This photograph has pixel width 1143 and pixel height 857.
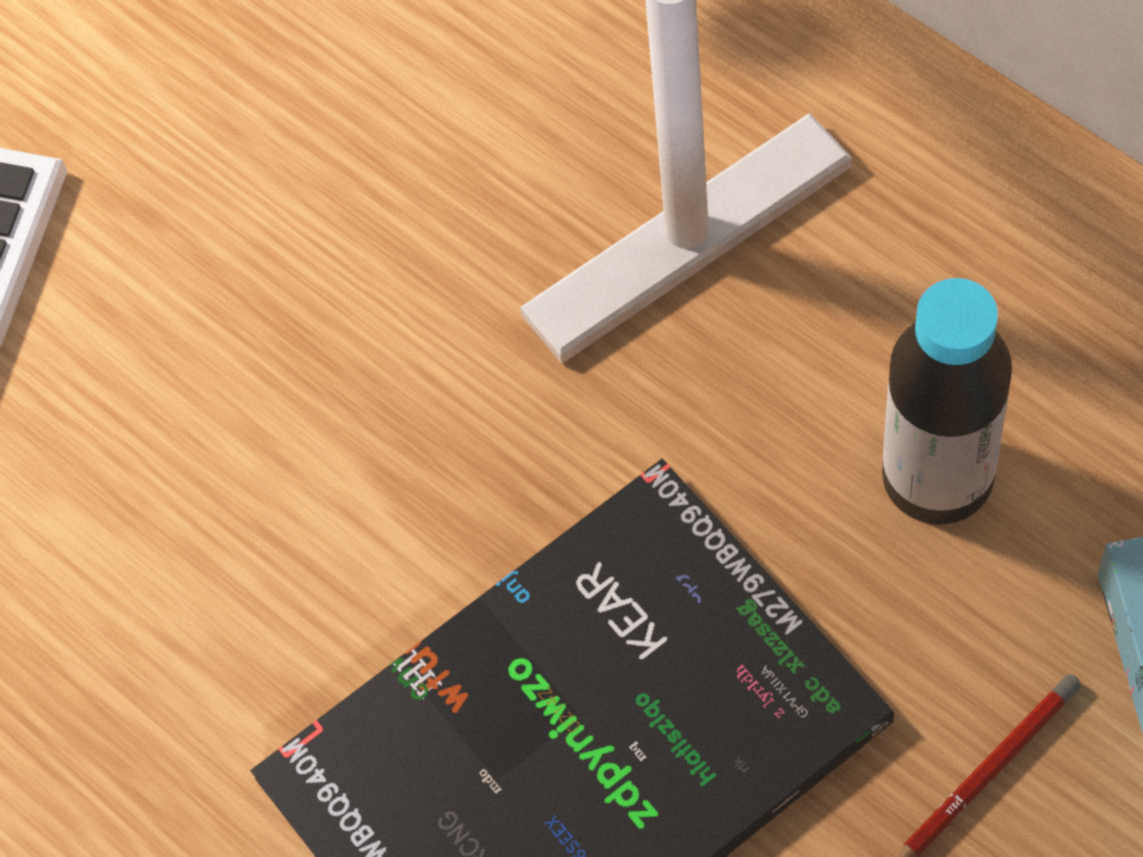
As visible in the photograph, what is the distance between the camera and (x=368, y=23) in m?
1.25

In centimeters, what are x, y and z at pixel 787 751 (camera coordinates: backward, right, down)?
(-106.5, 8.6, 12.9)

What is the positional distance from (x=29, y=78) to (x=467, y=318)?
0.25 meters

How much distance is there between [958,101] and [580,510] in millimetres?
261

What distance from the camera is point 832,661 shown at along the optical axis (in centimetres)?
108.0

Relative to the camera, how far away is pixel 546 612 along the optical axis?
1098 millimetres

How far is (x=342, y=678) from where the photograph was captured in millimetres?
1105

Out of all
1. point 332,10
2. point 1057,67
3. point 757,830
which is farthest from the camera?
point 1057,67

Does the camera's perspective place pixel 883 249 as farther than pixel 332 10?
No

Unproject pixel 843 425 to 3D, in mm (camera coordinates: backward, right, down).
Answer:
(-1138, 116, -1)

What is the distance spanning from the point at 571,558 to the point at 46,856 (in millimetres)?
246

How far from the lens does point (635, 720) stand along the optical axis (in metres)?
1.07

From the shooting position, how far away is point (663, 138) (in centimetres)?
109.0

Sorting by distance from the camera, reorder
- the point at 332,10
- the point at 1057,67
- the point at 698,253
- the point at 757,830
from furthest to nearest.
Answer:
1. the point at 1057,67
2. the point at 332,10
3. the point at 698,253
4. the point at 757,830

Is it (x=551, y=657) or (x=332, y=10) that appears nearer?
(x=551, y=657)

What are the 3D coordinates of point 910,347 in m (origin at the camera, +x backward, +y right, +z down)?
(-1.019, 0.130, -0.031)

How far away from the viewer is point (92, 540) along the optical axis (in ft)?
3.74

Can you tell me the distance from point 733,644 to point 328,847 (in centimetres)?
18.3

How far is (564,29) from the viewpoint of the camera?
1236 mm

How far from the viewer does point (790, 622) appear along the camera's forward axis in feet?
3.57

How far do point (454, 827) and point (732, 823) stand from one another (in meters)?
0.11

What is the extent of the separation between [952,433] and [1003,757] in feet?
0.44

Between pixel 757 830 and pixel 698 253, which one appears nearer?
pixel 757 830
